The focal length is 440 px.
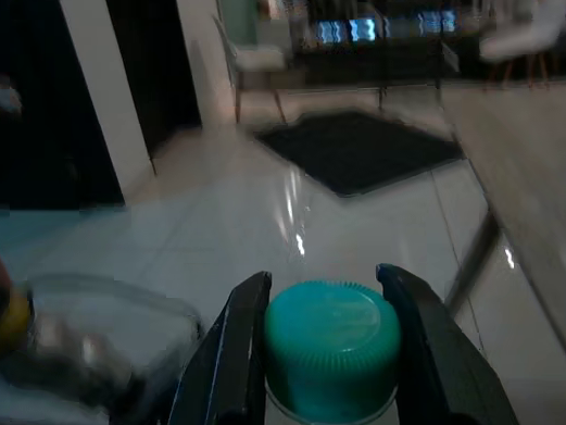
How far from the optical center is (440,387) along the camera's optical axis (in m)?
0.072

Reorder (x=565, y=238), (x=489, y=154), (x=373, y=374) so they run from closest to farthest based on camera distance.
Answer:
(x=373, y=374) → (x=565, y=238) → (x=489, y=154)

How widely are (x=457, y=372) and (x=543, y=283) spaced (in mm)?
343

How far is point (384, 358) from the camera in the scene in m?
0.081

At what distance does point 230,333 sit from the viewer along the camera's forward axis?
0.084 metres

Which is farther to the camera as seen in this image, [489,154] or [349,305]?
[489,154]

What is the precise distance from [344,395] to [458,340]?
0.023m

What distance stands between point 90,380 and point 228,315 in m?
0.434

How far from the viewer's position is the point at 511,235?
428 mm

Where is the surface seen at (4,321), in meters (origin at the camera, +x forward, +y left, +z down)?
(0.364, 0.226, 0.088)

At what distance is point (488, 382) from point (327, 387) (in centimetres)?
2.7

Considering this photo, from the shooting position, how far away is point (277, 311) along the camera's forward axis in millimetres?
87

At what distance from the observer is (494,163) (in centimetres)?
57.3

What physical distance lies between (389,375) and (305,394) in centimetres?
1.6

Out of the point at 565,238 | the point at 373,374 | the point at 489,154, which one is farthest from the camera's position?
the point at 489,154

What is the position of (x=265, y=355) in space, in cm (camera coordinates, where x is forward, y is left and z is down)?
(8.4, 0.3, 2.7)

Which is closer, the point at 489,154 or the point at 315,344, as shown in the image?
the point at 315,344

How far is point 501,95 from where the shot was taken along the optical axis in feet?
2.767

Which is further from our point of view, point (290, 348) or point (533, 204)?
point (533, 204)

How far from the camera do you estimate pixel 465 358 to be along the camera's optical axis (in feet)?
0.249

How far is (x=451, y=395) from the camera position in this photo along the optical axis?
0.070 meters

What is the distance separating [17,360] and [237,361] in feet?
1.298

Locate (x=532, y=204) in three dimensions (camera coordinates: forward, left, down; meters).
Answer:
(0.472, -0.269, -0.009)
